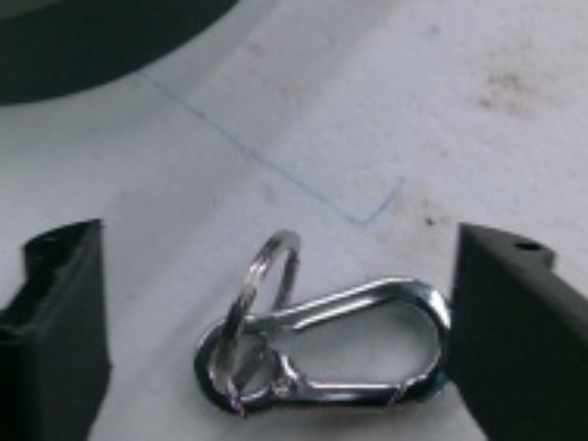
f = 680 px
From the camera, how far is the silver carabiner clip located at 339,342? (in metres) I'd estimate 0.128 m.
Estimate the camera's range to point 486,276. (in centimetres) Around 9.2 cm.
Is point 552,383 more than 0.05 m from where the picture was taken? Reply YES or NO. YES
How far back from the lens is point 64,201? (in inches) Roughly 5.3 in from the viewpoint.
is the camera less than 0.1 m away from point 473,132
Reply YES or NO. NO
